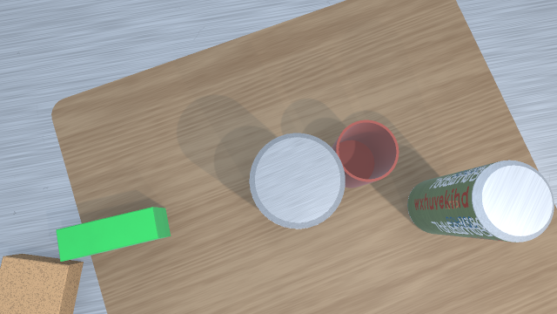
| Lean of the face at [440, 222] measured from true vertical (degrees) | 0 degrees |
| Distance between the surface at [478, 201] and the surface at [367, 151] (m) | 0.141 m |
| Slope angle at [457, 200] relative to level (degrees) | 90 degrees |
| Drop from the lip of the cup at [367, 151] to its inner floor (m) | 0.067 m |
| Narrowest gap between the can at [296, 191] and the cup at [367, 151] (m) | 0.007 m |
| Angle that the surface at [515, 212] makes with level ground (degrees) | 0 degrees |
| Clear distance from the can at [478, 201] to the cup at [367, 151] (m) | 0.039 m |
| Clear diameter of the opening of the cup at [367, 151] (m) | 0.047 m |
